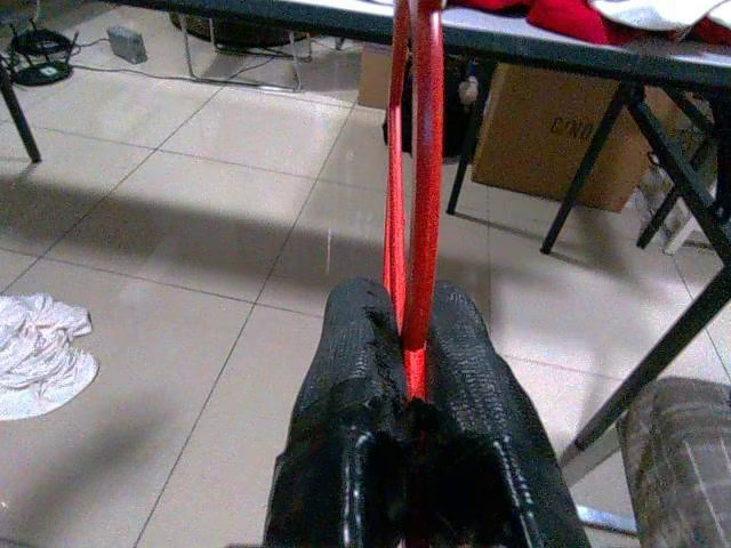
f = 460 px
- What's the camera's distance to the spot at (86, 392), in m?
- 0.887 meters
- Can you tell how much farther the camera is from the spot at (39, 273) than from the spot at (730, 466), in m?
- 0.634 meters
- Find the depth of the spot at (123, 441). Give it in m.
- 0.833 meters
- Relative to the camera, is the spot at (443, 517) farther off than the spot at (625, 442)? (Y/N)
- N
